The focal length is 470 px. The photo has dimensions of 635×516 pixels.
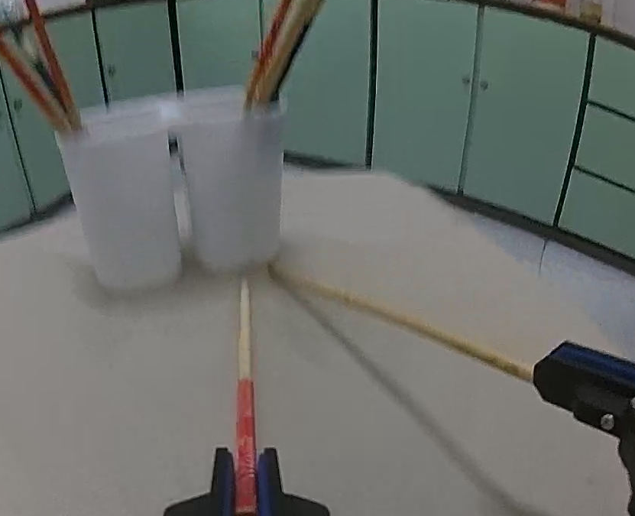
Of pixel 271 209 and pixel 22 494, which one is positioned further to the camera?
pixel 271 209

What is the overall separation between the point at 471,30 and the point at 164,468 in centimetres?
152.2

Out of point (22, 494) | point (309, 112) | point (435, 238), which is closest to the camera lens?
point (22, 494)

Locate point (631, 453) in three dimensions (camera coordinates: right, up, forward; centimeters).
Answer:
(8.9, -4.7, 10.0)

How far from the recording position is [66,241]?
380 millimetres

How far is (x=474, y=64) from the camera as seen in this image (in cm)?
138.2

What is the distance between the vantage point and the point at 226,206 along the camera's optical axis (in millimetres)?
312

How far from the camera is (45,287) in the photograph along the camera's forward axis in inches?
12.66

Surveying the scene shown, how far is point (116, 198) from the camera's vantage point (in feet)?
0.91

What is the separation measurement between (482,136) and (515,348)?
53.46 inches

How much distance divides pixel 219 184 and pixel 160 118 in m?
0.06

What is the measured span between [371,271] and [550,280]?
3.820 ft

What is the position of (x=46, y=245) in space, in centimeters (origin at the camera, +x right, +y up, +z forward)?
(-24.1, 2.0, 37.6)

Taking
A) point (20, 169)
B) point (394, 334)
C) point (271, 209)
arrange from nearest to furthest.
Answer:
1. point (394, 334)
2. point (271, 209)
3. point (20, 169)

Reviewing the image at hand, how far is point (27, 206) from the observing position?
1448 mm

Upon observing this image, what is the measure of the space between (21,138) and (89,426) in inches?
60.17

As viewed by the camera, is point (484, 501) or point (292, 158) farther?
point (292, 158)

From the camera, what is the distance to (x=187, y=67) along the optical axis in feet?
6.39

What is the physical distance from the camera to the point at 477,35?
1328 mm

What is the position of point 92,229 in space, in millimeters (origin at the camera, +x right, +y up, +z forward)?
(-145, 23, 283)

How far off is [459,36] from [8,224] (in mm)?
1632

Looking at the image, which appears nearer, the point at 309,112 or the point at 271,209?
the point at 271,209

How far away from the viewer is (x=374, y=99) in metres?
1.62
